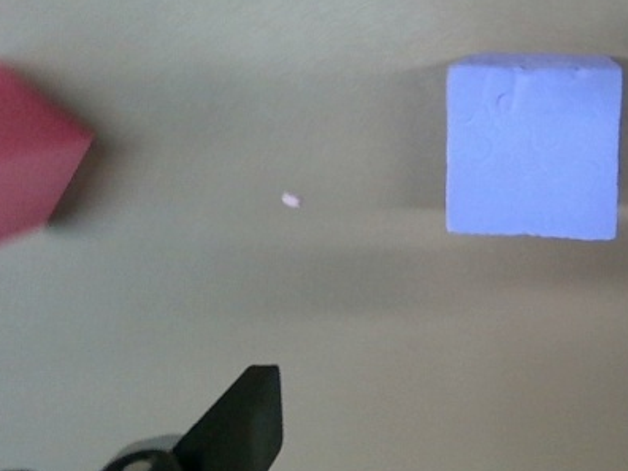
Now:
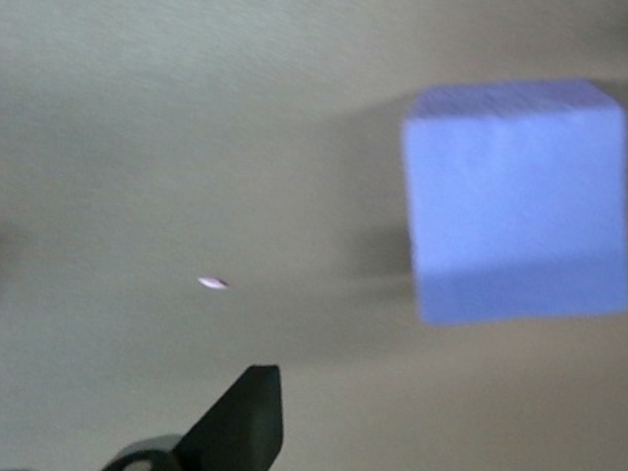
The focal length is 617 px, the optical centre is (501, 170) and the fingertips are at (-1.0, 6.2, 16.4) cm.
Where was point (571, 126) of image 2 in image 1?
[578, 79]
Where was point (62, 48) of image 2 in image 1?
[200, 1]
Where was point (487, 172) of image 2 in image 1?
[508, 111]
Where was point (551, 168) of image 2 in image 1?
[559, 112]
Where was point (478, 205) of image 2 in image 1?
[498, 136]
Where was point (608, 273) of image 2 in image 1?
[599, 204]
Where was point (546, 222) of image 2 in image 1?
[551, 156]
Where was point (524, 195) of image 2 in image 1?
[535, 132]
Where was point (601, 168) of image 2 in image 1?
[600, 117]
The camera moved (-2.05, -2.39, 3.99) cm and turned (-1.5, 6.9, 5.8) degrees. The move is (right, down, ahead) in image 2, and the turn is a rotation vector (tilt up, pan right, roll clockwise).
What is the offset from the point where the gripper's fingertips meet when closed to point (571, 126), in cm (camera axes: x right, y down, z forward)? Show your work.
In image 1: (578, 79)
Lens distortion: small
With the camera's turn undone = (578, 79) rotated by (1.5, -6.9, -5.8) degrees = (493, 60)
Parallax in x = 493 − 571 = -78 px
Pixels from centre = 493 − 501 = -8 px
Depth = (focal length × move right − pixels from centre × move ahead) ÷ parallax = (617 × (-2.05) − (-8) × 3.99) ÷ (-78) = (-1264.85 − (-31.92)) ÷ (-78) = -1232.93 ÷ (-78) = 15.8 cm
Right of the camera = (x − centre x) × depth ÷ focal length = (571 − 501) × 15.8 ÷ 617 = 1.8 cm
Down from the camera = (y − centre y) × depth ÷ focal length = (126 − 170) × 15.8 ÷ 617 = -1.1 cm
From the fingertips = (right, down, depth) − fingertips = (1.8, -1.1, 15.8) − (-1.0, 6.2, 16.4) = (2.8, -7.3, -0.6) cm
Between the fingers? no
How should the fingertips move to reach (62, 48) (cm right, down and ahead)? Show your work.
In image 1: (200, 1)
Lens distortion: small
With the camera's turn undone = (200, 1) rotated by (1.5, -6.9, -5.8) degrees = (81, 8)
Parallax in y = 8 − 48 = -40 px
Pixels from centre = 8 − 170 = -162 px
Depth = (focal length × move down − pixels from centre × move ahead) ÷ parallax = (617 × (-2.39) − (-162) × 3.99) ÷ (-40) = (-1474.63 − (-646.38)) ÷ (-40) = -828.25 ÷ (-40) = 20.7 cm
Right of the camera = (x − centre x) × depth ÷ focal length = (62 − 501) × 20.7 ÷ 617 = -14.7 cm
Down from the camera = (y − centre y) × depth ÷ focal length = (48 − 170) × 20.7 ÷ 617 = -4.1 cm
From the fingertips = (right, down, depth) − fingertips = (-14.7, -4.1, 20.7) − (-1.0, 6.2, 16.4) = (-13.7, -10.3, 4.3) cm
Between the fingers? no
